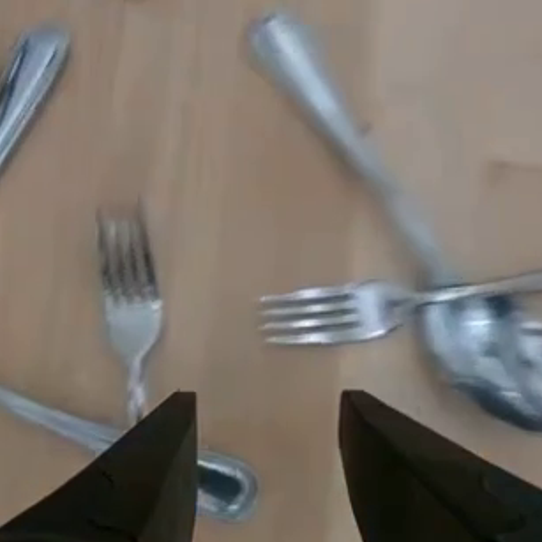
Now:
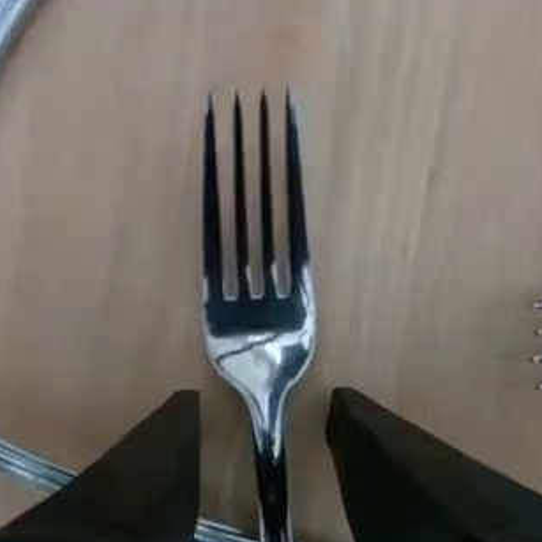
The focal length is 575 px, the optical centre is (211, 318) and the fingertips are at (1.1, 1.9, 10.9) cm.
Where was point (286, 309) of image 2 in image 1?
[145, 312]
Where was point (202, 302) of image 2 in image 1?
[102, 310]
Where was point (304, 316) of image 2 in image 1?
[154, 316]
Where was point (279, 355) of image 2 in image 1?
[142, 336]
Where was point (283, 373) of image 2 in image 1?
[144, 345]
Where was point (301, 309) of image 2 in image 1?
[152, 312]
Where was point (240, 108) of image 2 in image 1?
[117, 211]
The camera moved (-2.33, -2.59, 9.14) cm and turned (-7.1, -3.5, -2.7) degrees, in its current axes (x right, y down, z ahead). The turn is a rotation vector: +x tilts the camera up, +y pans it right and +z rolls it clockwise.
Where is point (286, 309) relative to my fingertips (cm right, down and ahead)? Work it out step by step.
In image 1: (145, 312)
Lens distortion: small
With the camera's turn undone = (145, 312) rotated by (7.1, 3.5, 2.7) degrees = (182, 238)
Parallax in x = 182 - 286 = -104 px
Pixels from centre = 182 - 211 = -29 px
Depth = (focal length * move right - pixels from centre * move ahead) / parallax = (575 * (-2.33) - (-29) * 9.14) / (-104) = (-1339.75 - (-265.06)) / (-104) = -1074.69 / (-104) = 10.3 cm
Right of the camera = (x - centre x) * depth / focal length = (286 - 211) * 10.3 / 575 = 1.3 cm
Down from the camera = (y - centre y) * depth / focal length = (309 - 318) * 10.3 / 575 = -0.2 cm
Offset = (right, down, depth) - fingertips = (1.3, -0.2, 10.3) - (1.1, 1.9, 10.9) = (0.2, -2.1, -0.6) cm
Is that point where the fingertips would close? no
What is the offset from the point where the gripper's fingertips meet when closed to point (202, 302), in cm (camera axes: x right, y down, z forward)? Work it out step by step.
In image 1: (102, 310)
Lens distortion: small
With the camera's turn undone = (102, 310) rotated by (7.1, 3.5, 2.7) degrees = (139, 234)
Parallax in y = 234 - 302 = -68 px
Pixels from centre = 234 - 318 = -84 px
Depth = (focal length * move down - pixels from centre * move ahead) / parallax = (575 * (-2.59) - (-84) * 9.14) / (-68) = (-1489.25 - (-767.76)) / (-68) = -721.49 / (-68) = 10.6 cm
Right of the camera = (x - centre x) * depth / focal length = (202 - 211) * 10.6 / 575 = -0.2 cm
Down from the camera = (y - centre y) * depth / focal length = (302 - 318) * 10.6 / 575 = -0.3 cm
Offset = (right, down, depth) - fingertips = (-0.2, -0.3, 10.6) - (1.1, 1.9, 10.9) = (-1.3, -2.2, -0.3) cm
Is that point where the fingertips would close? no
